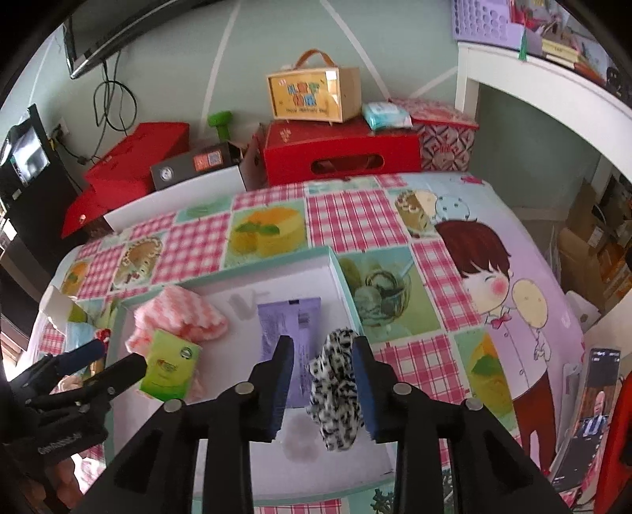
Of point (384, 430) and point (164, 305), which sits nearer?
point (384, 430)

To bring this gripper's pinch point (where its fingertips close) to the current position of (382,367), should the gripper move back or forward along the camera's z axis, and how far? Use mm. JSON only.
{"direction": "back", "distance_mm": 40}

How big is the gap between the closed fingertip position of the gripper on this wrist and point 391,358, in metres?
0.106

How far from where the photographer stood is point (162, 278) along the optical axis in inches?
11.73

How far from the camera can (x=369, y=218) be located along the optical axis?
31.8 cm

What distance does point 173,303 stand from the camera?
205mm

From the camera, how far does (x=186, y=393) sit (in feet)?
0.563

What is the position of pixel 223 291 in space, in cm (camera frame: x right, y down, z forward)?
(-11.3, 1.4, 26.7)

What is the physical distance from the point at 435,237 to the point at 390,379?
25.5 cm

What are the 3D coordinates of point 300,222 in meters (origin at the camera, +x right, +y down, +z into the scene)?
(-0.027, -0.077, 0.327)

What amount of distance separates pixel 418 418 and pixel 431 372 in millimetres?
154

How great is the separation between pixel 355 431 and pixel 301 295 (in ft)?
0.495

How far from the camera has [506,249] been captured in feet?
0.828

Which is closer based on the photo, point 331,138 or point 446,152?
point 331,138

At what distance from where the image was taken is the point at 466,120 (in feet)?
1.409

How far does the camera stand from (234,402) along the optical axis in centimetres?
6.8

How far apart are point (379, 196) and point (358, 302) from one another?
18.6cm

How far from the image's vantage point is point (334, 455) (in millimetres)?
157

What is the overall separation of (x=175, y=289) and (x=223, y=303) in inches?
2.27

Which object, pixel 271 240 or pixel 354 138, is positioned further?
pixel 354 138

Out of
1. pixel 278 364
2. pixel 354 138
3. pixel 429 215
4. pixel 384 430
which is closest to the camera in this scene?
pixel 384 430

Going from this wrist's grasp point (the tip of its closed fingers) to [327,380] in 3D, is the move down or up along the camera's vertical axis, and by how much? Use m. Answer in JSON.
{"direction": "down", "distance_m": 0.034}

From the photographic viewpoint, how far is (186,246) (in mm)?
330

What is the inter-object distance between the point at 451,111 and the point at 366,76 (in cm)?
25.0

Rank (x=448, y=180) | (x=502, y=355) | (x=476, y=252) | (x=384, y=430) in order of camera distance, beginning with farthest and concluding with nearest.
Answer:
(x=448, y=180) → (x=476, y=252) → (x=502, y=355) → (x=384, y=430)

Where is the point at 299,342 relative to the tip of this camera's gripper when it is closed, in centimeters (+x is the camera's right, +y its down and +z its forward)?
(-1.9, 1.8, 7.5)

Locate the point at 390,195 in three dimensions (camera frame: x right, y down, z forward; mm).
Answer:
(107, -128, 345)
